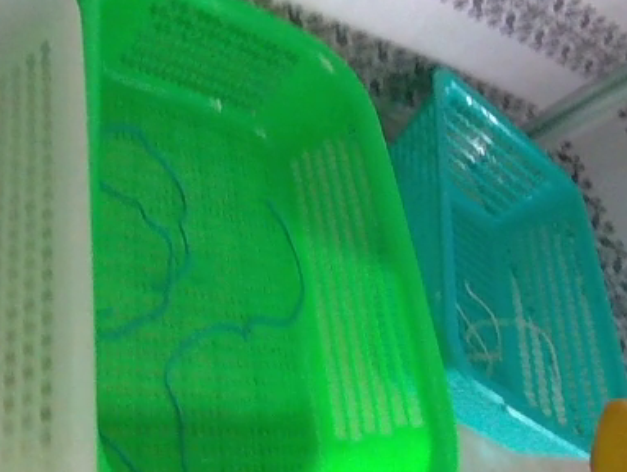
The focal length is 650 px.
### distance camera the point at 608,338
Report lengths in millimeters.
653 millimeters from the camera.

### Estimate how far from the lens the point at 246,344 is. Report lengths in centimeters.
Estimated at 46.5 centimeters.

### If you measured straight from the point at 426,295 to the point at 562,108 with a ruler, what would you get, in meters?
Close to 0.440 meters.

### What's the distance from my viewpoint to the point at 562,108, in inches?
32.4 inches or so.

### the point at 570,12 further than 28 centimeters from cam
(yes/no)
Yes.

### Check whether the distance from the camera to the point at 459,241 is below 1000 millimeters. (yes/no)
Yes.

